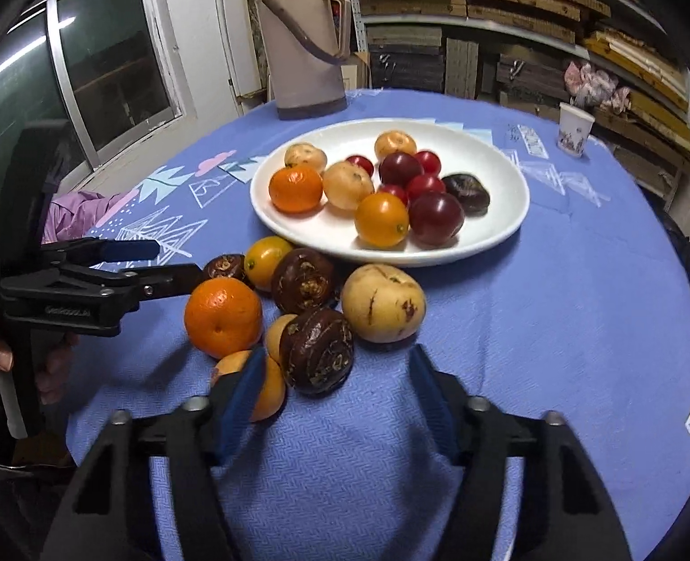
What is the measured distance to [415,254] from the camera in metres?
0.151

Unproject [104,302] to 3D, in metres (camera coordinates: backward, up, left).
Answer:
(-0.081, -0.009, 0.099)

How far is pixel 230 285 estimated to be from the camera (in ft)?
0.458

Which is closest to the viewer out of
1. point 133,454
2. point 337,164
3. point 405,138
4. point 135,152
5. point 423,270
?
point 133,454

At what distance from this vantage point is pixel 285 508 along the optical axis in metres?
0.096

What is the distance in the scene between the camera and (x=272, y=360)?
12.9 cm

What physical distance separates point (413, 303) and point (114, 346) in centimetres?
23.1

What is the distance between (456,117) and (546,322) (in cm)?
44.3

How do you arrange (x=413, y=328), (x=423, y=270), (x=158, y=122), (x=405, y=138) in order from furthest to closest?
1. (x=158, y=122)
2. (x=405, y=138)
3. (x=423, y=270)
4. (x=413, y=328)

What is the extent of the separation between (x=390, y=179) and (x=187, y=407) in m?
0.215

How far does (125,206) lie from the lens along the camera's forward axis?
0.330 metres

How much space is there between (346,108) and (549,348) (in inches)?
22.34

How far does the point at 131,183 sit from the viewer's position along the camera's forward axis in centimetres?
94.9

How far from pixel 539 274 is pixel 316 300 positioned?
16.7 centimetres

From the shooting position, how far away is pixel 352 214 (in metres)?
0.225

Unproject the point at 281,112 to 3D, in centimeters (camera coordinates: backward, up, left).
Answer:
(-49.9, 36.0, 13.3)

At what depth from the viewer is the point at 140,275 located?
0.115m

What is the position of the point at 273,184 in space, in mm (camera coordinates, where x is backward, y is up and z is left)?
(-214, 80, 59)

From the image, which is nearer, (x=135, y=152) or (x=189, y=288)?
(x=189, y=288)

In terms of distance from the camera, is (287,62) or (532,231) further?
(287,62)

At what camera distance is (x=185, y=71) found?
0.922m

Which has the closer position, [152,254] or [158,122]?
[152,254]

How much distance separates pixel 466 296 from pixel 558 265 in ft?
0.321
